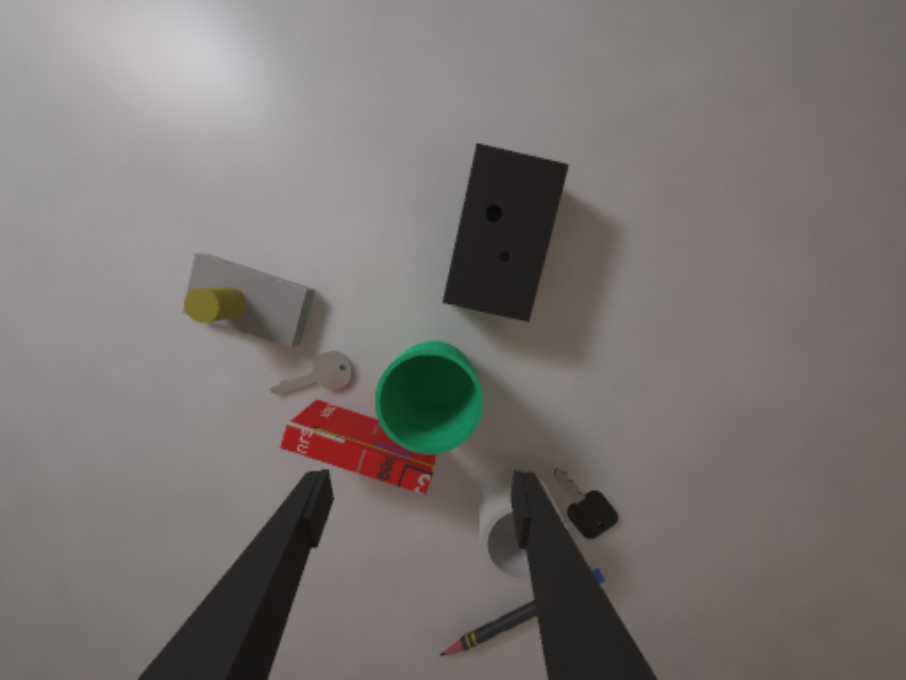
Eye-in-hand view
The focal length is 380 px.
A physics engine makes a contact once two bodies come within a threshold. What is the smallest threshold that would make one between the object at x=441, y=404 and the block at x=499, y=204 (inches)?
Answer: 0.8
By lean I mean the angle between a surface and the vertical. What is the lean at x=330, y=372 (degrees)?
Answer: 89
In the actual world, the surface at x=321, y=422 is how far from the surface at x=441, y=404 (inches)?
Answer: 2.7
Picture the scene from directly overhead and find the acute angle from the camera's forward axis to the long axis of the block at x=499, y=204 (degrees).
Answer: 8
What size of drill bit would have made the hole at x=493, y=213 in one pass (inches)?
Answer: 0.3
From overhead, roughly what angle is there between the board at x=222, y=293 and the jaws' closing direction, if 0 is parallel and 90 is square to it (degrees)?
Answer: 18
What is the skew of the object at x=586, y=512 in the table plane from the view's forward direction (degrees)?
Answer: 43
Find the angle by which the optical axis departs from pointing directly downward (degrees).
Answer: 9
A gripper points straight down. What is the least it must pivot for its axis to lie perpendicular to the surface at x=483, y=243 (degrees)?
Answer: 0
